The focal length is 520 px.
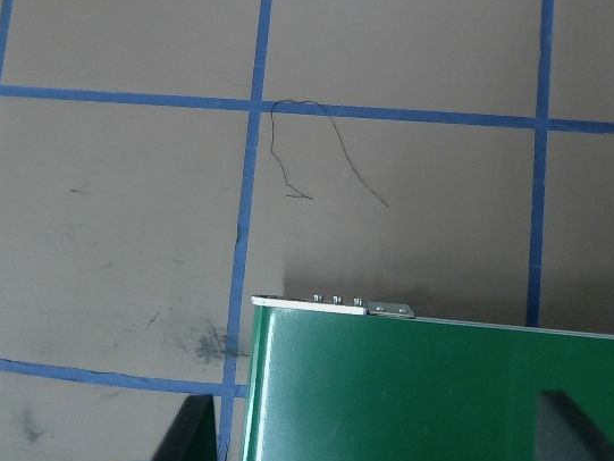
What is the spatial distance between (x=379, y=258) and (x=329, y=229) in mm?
48

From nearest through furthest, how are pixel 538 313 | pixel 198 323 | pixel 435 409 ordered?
pixel 435 409 → pixel 538 313 → pixel 198 323

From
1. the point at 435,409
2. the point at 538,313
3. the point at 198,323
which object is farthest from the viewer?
the point at 198,323

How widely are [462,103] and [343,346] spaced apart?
8.85 inches

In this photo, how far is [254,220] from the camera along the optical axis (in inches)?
17.62

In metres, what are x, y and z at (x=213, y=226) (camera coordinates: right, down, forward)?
(-0.079, -0.004, 0.451)

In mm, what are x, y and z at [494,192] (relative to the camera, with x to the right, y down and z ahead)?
(154, -31, 426)

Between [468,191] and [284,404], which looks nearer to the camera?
[284,404]

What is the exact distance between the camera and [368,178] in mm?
438

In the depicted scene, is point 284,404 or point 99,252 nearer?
point 284,404

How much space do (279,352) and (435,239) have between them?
0.158 meters

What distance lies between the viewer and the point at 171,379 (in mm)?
448

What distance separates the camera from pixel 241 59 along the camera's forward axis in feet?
1.500

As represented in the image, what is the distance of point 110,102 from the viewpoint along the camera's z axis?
0.468 meters

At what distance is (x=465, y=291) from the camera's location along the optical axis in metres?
0.424

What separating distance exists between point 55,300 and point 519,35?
1.496ft

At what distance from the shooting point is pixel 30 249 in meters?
0.469

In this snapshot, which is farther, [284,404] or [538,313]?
[538,313]

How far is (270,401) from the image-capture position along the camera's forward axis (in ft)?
1.218

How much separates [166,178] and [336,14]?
20.5 cm

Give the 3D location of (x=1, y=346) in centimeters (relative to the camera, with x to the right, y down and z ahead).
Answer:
(-26.3, 10.0, 46.7)

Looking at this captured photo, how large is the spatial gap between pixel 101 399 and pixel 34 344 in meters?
0.076

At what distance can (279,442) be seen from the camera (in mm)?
369
